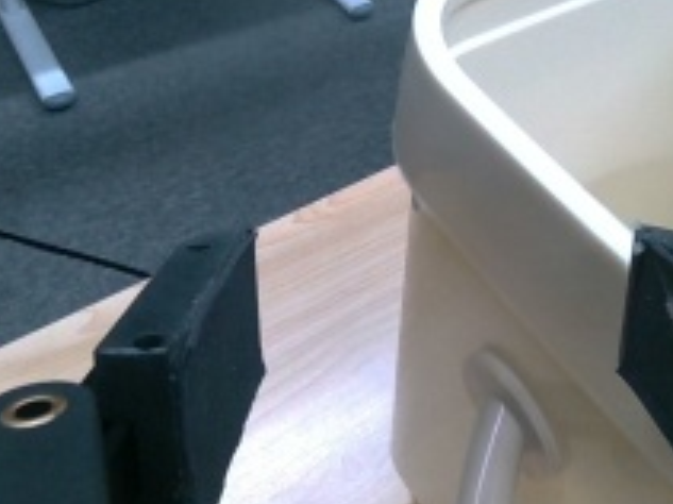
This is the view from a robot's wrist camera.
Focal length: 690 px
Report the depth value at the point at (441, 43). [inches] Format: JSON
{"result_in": 5.6}
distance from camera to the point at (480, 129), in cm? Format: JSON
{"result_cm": 13.0}
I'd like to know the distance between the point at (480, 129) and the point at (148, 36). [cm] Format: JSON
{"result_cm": 165.5}
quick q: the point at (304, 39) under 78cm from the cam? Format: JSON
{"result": false}
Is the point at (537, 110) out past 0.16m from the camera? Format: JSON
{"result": true}
